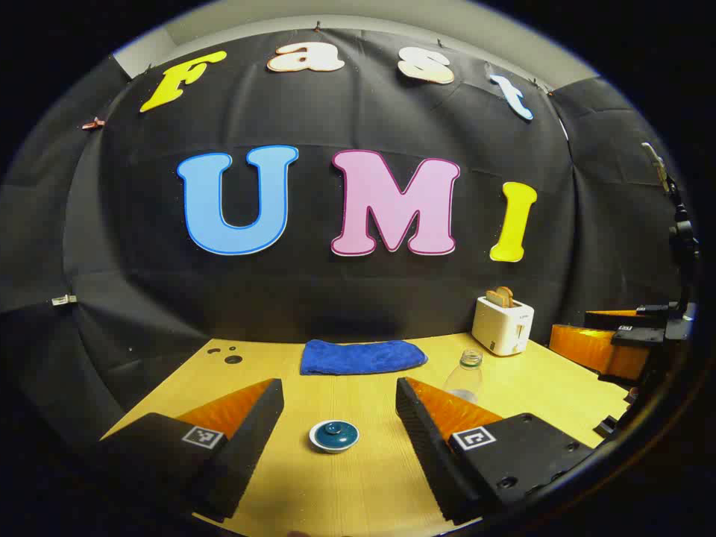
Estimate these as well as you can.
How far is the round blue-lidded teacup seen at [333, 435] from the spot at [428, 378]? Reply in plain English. The estimated distance from the spot at [428, 378] to the round blue-lidded teacup seen at [333, 435] is 327 mm.
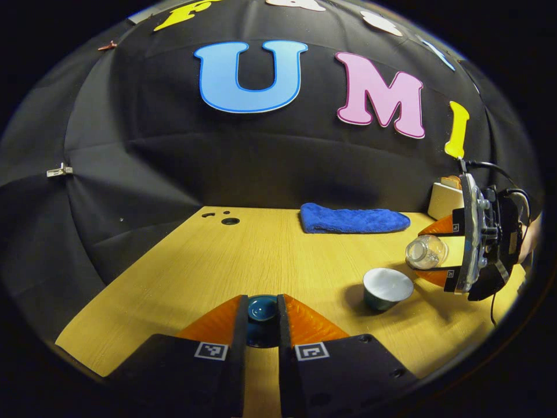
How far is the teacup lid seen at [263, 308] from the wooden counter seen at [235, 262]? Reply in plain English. The estimated distance from the wooden counter seen at [235, 262] to the teacup lid seen at [263, 308] is 232 mm.
